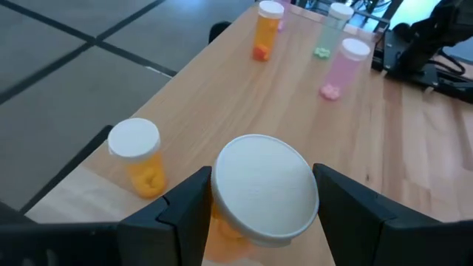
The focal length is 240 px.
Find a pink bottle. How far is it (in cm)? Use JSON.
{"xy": [353, 52], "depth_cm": 21.8}
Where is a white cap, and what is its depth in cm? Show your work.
Pixel: (134, 136)
Edge pixels: (108, 139), (160, 139)
Span in the image = 160 − 108 = 52 px
Real span ≈ 2.7 cm
Distance = focal length × real span / span in the image = 240 × 2.7 / 52 = 12.5 cm
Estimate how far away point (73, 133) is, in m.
1.266
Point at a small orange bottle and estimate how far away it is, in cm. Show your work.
Pixel: (260, 51)
Edge pixels: (256, 29), (277, 32)
Span in the image = √((277 − 256)² + (32 − 29)²) = 21 px
Real span ≈ 2.4 cm
Distance = focal length × real span / span in the image = 240 × 2.4 / 21 = 27.4 cm
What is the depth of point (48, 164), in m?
1.146
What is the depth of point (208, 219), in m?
0.093
